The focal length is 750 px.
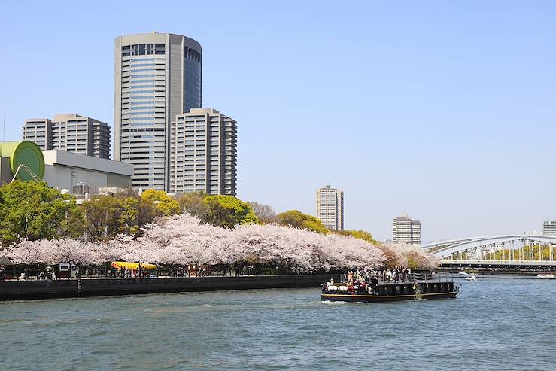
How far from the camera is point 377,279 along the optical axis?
75.1m

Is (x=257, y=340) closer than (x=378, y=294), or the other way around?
(x=257, y=340)

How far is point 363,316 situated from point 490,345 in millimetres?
15681

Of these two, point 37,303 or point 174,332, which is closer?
point 174,332

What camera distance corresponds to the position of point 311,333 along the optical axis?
157 ft

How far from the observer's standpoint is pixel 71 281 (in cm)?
6950

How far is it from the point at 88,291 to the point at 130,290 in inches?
223

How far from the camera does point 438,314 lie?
6253 centimetres

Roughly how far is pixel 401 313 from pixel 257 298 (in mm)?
18456

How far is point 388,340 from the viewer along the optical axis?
4612 centimetres

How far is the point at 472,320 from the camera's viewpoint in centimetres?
5850

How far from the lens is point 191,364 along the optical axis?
1432 inches

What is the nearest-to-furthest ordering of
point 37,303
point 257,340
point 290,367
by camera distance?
point 290,367, point 257,340, point 37,303

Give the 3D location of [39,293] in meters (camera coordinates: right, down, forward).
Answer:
(-20.99, 9.53, 66.38)

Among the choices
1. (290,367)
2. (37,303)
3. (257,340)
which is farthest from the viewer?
(37,303)

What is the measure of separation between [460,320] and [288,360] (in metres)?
24.8

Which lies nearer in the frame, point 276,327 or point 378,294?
point 276,327

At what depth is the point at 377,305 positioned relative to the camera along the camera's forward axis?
69.9 metres

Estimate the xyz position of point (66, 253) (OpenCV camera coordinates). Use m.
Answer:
(-22.21, 7.12, 79.25)

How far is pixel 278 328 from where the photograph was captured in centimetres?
5003

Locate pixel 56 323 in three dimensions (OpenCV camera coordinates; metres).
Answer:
(-14.18, 8.87, 48.34)

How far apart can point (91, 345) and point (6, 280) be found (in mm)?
29738

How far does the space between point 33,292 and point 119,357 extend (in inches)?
1237
